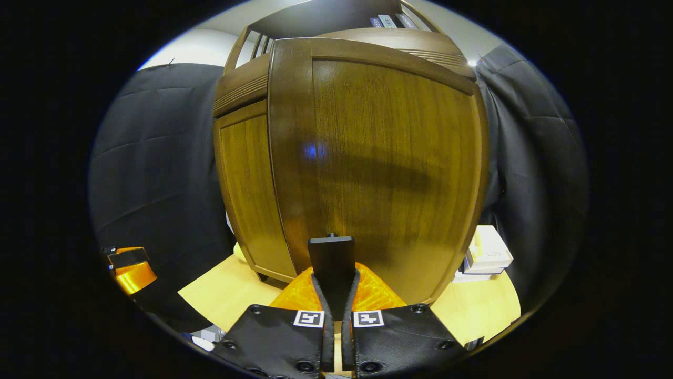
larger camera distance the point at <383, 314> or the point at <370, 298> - the point at <370, 298>
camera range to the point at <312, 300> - 81 mm
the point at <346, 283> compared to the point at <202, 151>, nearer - the point at <346, 283>
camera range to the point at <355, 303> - 78 mm
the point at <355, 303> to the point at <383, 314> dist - 24 mm
